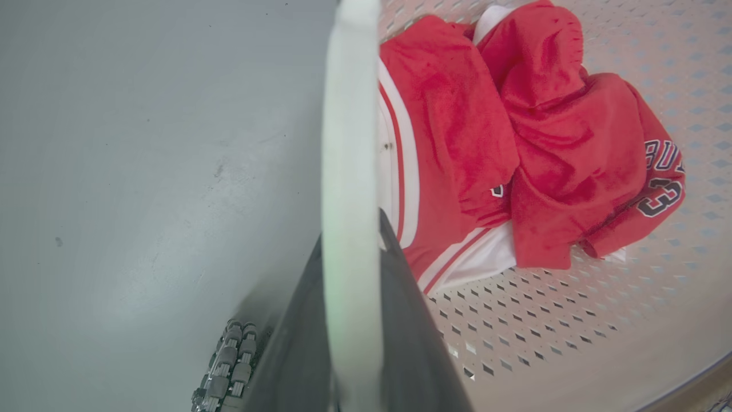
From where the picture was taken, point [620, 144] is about 19.4 centimeters away.
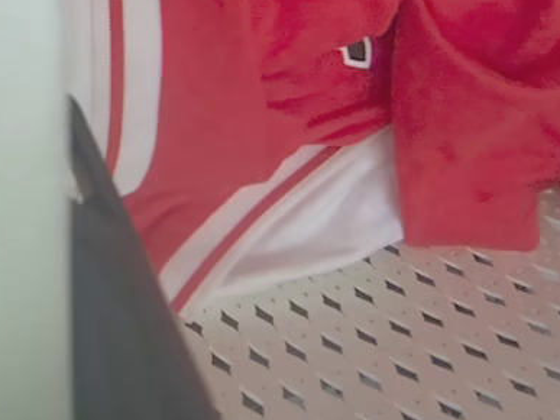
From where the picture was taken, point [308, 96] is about 25.1 centimeters away.
